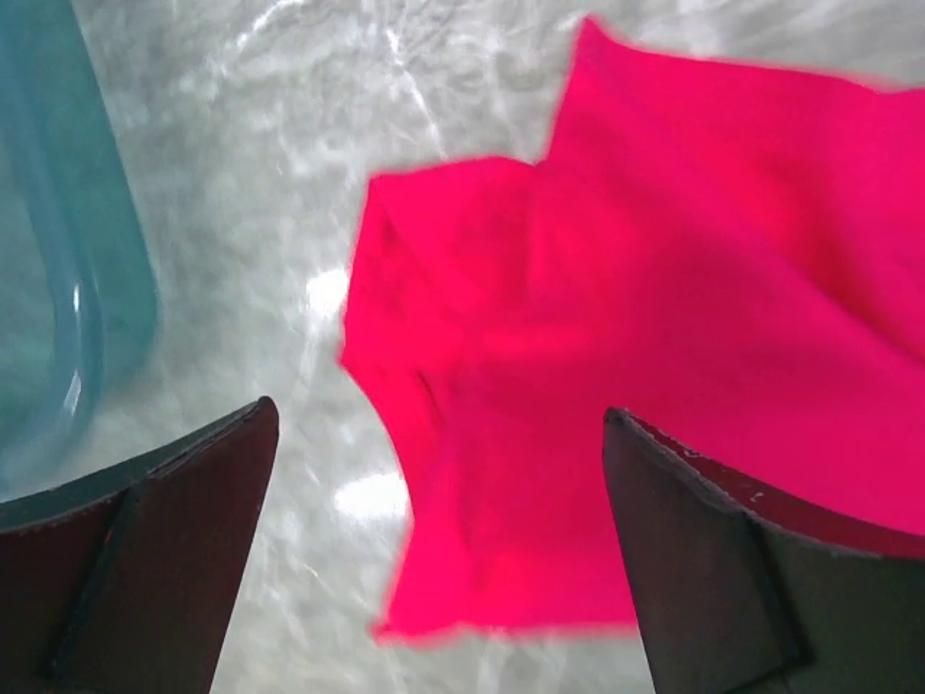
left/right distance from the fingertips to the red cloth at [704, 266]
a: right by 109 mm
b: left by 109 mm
a

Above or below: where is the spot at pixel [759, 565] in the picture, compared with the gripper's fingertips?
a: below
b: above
a

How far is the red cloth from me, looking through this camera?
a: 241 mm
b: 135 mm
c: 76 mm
a

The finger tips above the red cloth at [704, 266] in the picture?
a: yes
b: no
b

